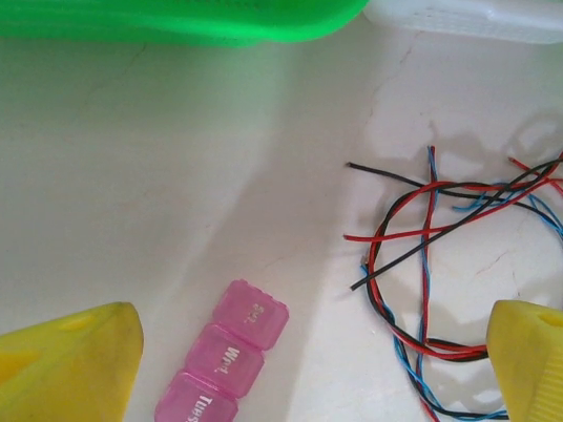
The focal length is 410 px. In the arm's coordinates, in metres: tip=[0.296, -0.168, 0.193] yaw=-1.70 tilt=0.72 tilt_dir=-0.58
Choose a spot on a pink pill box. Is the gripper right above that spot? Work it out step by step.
Pink pill box: pixel (224, 360)
Where the gripper would land: (215, 276)
Offset right in the image ≈ 0.003 m
Offset up in the image ≈ -0.045 m
Image right, in the arm's axes = (cos(yaw), sin(yaw)) = (cos(-1.70), sin(-1.70)) = (-0.129, -0.992)
Image up, in the arm's axes = (-sin(yaw), cos(yaw)) = (0.992, -0.129)
Move = offset right * image right + offset up * image up = 0.003 * (-0.129, -0.992) + (-0.045) * (0.992, -0.129) = (-0.045, 0.003) m
Target = tip + move = (0.296, -0.168) + (-0.045, 0.003) = (0.251, -0.165) m
Distance to move = sqrt((-0.045)^2 + 0.003^2) = 0.045 m
Lined up (within 0.02 m)? 0.045 >= 0.02, so no
